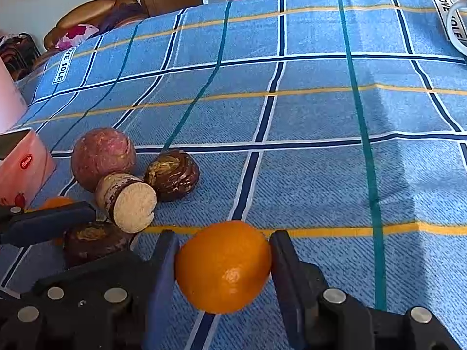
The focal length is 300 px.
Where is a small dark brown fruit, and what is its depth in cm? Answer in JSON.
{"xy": [173, 174], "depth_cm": 18.9}
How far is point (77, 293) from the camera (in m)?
0.101
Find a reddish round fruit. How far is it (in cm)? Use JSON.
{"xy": [103, 152], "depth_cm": 19.5}
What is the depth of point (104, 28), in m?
3.087
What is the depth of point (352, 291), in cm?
11.7
